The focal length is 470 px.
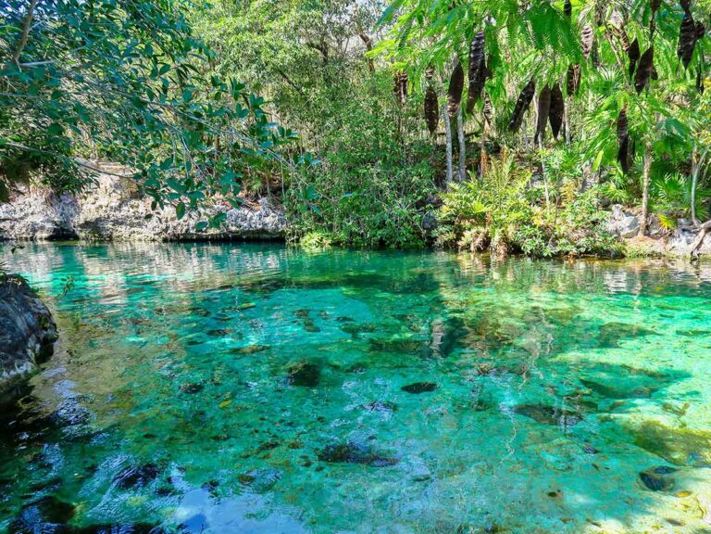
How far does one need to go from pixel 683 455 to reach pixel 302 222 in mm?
19089

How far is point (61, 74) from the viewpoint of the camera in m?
3.79

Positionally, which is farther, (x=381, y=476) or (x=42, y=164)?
(x=42, y=164)

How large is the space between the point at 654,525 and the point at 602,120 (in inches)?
103

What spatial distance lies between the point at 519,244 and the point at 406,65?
13.0m

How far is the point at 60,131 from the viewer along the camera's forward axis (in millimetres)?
3506

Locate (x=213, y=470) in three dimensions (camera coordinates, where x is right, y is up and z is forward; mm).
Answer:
(-1086, -1553, 3604)

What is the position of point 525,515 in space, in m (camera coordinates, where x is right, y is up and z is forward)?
(1.06, -1.55, 2.94)

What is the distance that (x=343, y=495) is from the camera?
10.6ft

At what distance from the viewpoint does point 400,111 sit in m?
20.4

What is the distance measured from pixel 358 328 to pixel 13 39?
5421 millimetres

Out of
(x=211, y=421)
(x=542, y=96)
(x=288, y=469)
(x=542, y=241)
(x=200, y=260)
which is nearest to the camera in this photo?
(x=542, y=96)

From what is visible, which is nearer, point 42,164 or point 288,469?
point 288,469

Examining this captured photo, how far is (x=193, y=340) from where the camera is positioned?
23.1 feet

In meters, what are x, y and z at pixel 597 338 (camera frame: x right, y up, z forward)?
(3.34, -0.99, 6.50)

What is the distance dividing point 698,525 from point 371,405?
2648mm

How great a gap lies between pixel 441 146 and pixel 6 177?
18.4 m

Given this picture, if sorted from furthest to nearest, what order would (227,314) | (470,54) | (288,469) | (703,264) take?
(703,264)
(227,314)
(288,469)
(470,54)

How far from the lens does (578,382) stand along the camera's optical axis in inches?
198

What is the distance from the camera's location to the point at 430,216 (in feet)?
62.4

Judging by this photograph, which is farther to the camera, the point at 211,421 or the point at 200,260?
the point at 200,260

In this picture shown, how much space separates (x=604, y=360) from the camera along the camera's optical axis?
5668 millimetres

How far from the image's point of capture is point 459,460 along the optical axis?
363 centimetres
